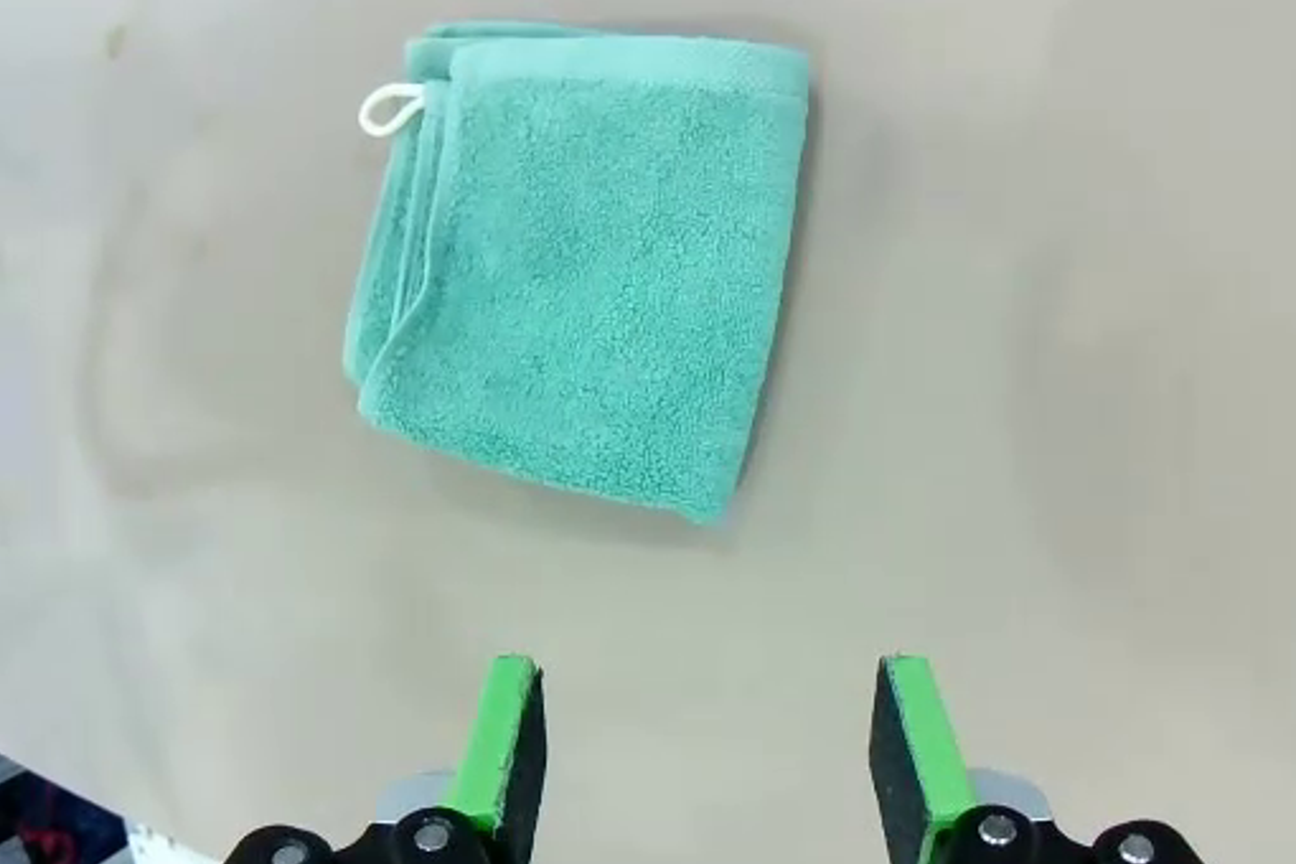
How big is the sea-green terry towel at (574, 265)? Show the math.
True size ~ 17.9 cm
Edges: (527, 475), (627, 37)
Size in the image = sqrt((627 - 527)**2 + (475 - 37)**2) = 449 px
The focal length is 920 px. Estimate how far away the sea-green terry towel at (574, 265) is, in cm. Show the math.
Distance = focal length * true size / size in the image = 920 * 17.9 / 449 = 36.7 cm
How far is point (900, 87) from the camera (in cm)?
33.3
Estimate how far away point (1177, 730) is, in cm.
33.7
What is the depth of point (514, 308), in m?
0.375
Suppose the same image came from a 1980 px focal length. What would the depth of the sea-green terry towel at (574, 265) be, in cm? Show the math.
Distance = focal length * true size / size in the image = 1980 * 17.9 / 449 = 78.9 cm
